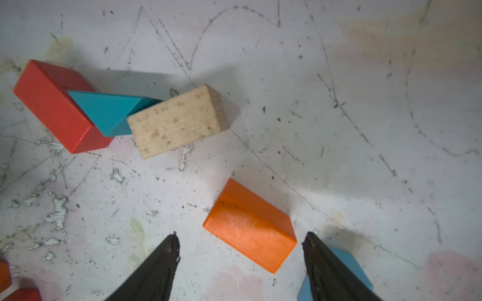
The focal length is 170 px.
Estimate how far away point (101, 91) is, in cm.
14.4
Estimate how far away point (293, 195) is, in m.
0.138
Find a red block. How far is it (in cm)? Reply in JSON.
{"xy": [46, 80], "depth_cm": 11.6}
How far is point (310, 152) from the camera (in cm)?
13.1
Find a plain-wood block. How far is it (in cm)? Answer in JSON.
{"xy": [186, 118], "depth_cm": 10.9}
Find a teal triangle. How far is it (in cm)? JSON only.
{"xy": [108, 109], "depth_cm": 11.4}
